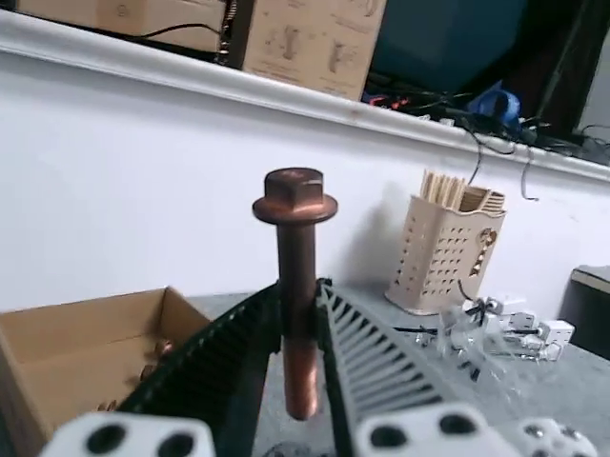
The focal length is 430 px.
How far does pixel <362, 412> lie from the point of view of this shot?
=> 8.2 centimeters
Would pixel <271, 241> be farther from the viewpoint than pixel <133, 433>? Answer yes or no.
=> yes
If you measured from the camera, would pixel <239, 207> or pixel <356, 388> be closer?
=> pixel <356, 388>
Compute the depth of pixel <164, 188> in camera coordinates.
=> 47.0 centimeters
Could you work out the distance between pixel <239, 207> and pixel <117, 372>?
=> 24.0 centimeters
